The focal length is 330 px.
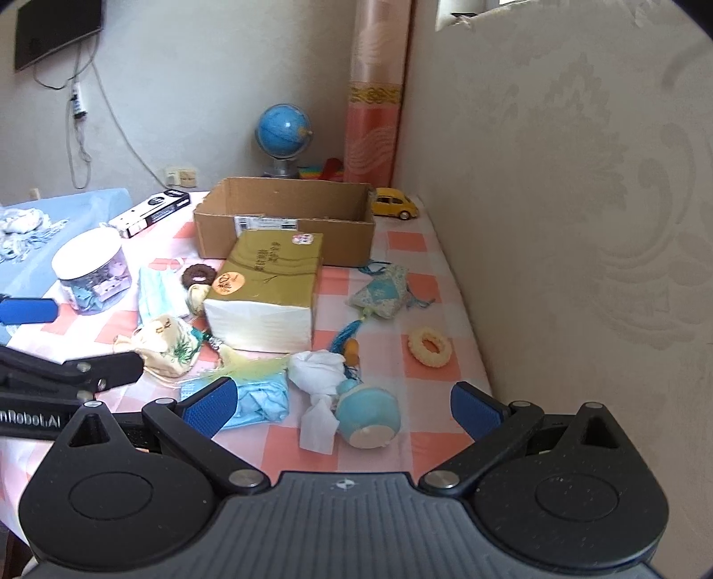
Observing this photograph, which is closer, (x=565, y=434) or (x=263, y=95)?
(x=565, y=434)

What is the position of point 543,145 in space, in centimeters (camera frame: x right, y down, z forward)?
(16.7, -13.6, 22.1)

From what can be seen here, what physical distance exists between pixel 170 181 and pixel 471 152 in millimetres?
1428

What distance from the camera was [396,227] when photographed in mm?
517

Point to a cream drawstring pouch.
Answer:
(163,345)

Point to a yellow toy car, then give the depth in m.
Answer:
[395, 209], 0.536 m

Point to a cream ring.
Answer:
[430, 348]

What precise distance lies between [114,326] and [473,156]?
47.7 cm

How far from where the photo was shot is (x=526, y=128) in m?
0.24

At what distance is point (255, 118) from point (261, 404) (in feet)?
4.30

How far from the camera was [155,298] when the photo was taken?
0.31m

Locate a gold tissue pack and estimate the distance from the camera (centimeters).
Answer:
(268, 290), 27.6 centimeters

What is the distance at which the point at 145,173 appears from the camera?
1286 mm

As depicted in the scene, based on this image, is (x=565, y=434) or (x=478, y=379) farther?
(x=478, y=379)

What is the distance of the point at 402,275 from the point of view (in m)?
0.37

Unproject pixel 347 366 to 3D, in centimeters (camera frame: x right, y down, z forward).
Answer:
(0.0, 5.4, 29.2)

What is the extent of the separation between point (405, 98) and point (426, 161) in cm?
35.1

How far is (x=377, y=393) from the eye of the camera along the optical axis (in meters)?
0.22

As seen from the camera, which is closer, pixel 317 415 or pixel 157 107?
pixel 317 415

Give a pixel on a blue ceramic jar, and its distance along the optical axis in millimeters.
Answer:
[368,417], 212 millimeters

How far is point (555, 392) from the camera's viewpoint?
0.667ft

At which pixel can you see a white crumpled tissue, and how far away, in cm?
(319, 370), 24.9 cm

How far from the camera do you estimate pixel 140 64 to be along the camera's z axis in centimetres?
93.5
